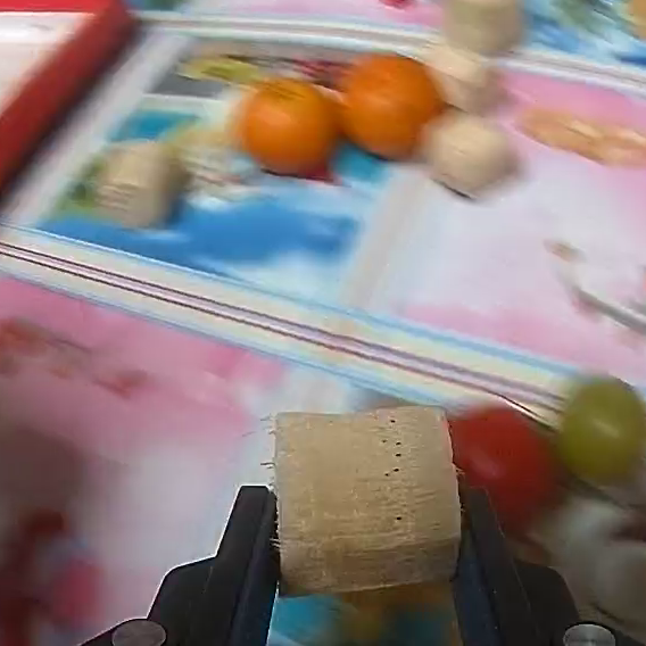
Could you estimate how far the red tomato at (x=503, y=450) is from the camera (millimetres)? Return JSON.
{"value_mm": 146}
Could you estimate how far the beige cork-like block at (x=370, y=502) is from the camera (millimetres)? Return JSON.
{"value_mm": 104}
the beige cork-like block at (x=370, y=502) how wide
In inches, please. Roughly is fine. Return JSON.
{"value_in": 1}
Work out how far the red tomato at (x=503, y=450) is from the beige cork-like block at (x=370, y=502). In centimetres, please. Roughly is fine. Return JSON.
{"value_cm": 5}
